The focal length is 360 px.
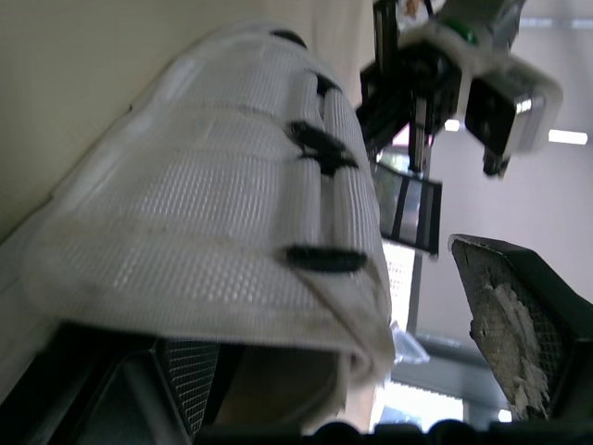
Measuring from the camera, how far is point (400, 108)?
217mm

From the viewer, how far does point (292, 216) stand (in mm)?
67

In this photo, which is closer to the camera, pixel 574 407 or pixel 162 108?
pixel 574 407

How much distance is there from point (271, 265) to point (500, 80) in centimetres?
18.8

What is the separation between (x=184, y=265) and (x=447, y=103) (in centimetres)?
19.7

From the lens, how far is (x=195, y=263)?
63mm

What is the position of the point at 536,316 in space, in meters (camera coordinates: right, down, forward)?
(0.044, 0.017, 0.065)

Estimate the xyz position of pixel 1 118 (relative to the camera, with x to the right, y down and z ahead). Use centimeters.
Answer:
(-6.3, -2.3, 7.5)

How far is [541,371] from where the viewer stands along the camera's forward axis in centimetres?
6.5

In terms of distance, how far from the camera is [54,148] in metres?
0.084

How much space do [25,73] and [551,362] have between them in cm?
12.1

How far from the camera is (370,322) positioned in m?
0.065

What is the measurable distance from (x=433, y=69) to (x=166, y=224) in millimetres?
187

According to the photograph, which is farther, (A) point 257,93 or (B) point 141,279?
(A) point 257,93

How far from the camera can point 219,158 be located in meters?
0.079

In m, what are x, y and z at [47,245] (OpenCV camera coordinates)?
(-0.048, 0.004, 0.069)

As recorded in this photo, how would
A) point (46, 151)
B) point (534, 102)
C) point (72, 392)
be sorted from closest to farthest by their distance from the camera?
point (72, 392)
point (46, 151)
point (534, 102)

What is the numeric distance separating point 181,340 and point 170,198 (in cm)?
2.7

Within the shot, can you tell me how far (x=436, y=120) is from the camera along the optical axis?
0.700 feet

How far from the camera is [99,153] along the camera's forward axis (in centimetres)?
8.6

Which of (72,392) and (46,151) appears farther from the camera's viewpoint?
(46,151)

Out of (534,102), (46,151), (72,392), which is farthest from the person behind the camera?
(534,102)

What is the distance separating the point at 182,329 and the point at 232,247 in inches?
0.63
